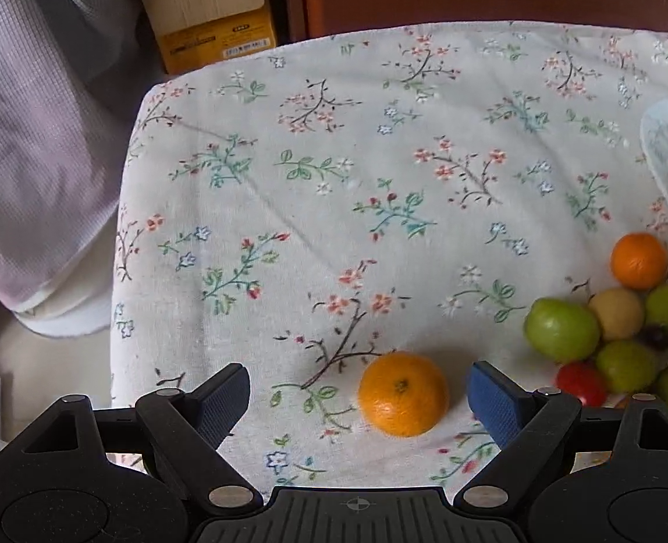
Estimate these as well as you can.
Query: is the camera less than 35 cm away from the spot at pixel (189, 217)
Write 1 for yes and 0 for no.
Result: 1
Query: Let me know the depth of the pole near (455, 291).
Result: can't see any pole
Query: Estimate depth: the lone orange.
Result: 15.1 cm
